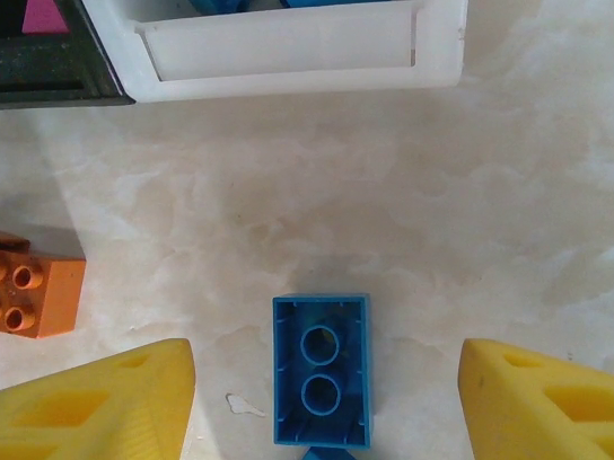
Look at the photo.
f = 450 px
How far should I advance the hand so its fingertips are level with the small orange brick located at <32, 290> in mm? Roughly is fine. Digits only.
73
Which side would I find the small orange brick located at <32, 290> on relative to my fingers, left or right?
left
